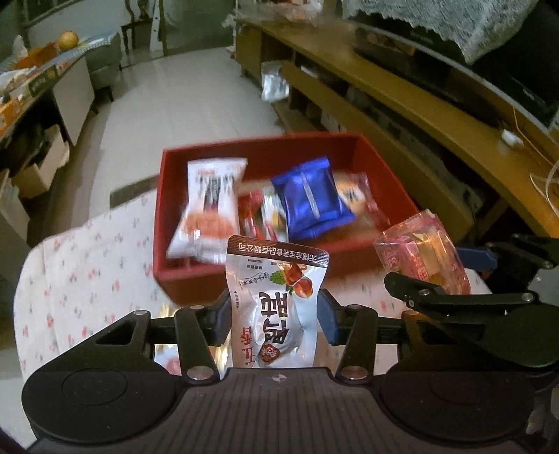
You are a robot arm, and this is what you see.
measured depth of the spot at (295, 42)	57.8 centimetres
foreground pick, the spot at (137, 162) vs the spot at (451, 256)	The spot at (451, 256)
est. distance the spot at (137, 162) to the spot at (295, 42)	67.0 centimetres
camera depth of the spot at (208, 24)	181.6 centimetres
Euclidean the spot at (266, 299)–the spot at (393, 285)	8.6 centimetres
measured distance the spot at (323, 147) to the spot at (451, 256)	24.9 centimetres
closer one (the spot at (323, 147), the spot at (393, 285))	The spot at (393, 285)
